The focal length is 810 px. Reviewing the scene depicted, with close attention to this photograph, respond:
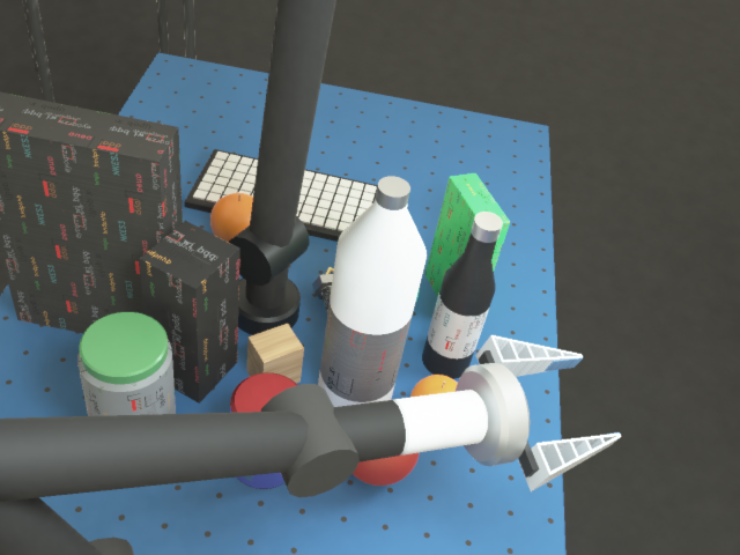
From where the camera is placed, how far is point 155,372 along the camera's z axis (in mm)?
778

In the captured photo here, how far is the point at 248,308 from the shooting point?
0.98 meters

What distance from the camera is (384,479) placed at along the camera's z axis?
2.748 feet

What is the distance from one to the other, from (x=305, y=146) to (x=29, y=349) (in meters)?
0.41

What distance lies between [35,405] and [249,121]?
23.62 inches

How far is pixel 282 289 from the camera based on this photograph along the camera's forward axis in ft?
3.21

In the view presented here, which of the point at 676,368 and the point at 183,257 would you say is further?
the point at 676,368

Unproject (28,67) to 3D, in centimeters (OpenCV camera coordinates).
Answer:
(-104.6, -64.3, 249.4)

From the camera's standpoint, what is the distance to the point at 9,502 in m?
0.43

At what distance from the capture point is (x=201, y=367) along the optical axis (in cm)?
88.2

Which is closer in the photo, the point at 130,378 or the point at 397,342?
the point at 130,378

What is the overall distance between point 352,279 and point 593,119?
213.6 cm

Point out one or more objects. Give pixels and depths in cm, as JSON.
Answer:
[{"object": "block", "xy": [275, 353], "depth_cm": 90.5}, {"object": "jar", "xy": [126, 367], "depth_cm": 75.9}, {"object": "bottle", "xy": [464, 302], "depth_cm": 89.8}, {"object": "box", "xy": [81, 208], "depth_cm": 82.7}]

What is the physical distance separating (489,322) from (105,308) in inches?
18.91

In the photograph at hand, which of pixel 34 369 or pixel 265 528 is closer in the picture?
pixel 265 528

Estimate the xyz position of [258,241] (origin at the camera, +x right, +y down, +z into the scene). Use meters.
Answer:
(-0.124, -0.040, 0.904)

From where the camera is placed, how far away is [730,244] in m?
2.33

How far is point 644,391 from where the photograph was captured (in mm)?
1898
